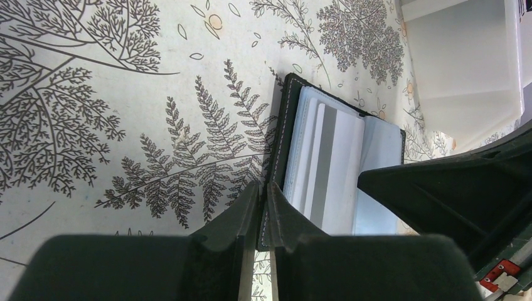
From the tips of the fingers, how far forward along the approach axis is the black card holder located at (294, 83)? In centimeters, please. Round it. 5
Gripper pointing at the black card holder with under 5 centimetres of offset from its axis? Yes
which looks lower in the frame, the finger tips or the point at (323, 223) The point at (323, 223)
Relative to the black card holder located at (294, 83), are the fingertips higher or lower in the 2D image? Lower
